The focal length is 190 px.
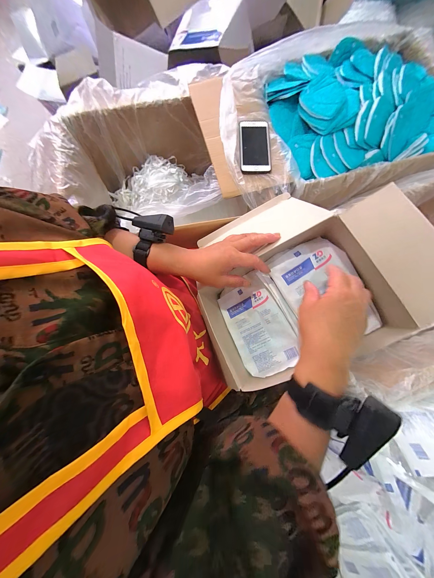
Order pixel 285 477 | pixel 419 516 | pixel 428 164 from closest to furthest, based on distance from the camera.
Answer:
pixel 285 477 → pixel 419 516 → pixel 428 164

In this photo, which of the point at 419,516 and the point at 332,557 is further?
the point at 419,516

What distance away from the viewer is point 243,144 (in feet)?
1.659

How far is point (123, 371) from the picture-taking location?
0.559 ft

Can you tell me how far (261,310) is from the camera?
37.6cm

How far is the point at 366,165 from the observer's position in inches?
20.36

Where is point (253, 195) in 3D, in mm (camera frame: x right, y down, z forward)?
(97, -245, 487)

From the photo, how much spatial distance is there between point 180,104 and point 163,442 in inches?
31.08

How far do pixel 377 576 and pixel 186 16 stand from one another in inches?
66.99

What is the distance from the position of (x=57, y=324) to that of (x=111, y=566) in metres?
0.161

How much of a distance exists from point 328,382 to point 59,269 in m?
0.286

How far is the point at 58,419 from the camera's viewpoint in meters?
0.134

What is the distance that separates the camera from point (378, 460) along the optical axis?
1.194 feet

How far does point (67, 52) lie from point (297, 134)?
4.861ft

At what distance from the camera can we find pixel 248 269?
1.301 ft

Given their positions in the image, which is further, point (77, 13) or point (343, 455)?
point (77, 13)

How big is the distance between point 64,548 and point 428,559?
662mm

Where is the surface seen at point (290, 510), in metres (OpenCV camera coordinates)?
(0.066, 0.200, 0.168)

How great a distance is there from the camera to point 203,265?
304mm

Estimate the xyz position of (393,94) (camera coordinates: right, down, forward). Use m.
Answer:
(0.507, -0.559, 0.536)

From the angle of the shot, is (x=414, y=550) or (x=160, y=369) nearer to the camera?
(x=160, y=369)

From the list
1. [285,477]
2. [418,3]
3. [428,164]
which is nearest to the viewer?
[285,477]

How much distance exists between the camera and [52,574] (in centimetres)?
10.2
